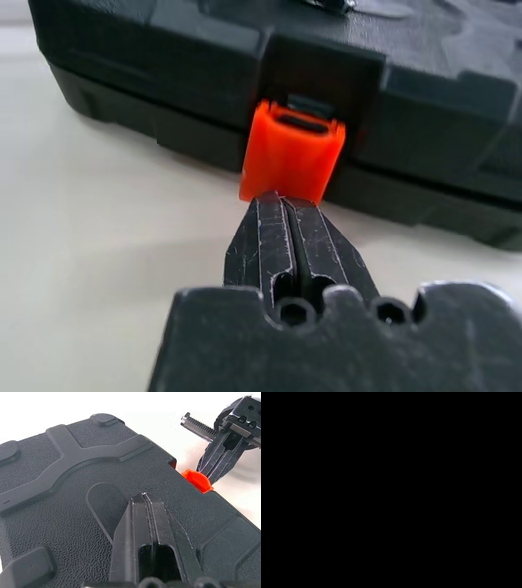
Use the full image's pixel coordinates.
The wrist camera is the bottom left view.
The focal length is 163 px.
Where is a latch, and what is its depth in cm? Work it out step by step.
Location: (197, 480)
Edges: (186, 469), (210, 490)
Size in pixels = √((210 - 186)² + (490 - 469)²) = 32 px
True size ≈ 2.7 cm
Distance = focal length · true size / size in pixels = 163 · 2.7 / 32 = 13.8 cm
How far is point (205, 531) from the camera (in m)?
0.101
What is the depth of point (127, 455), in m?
0.138
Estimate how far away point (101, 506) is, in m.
0.103
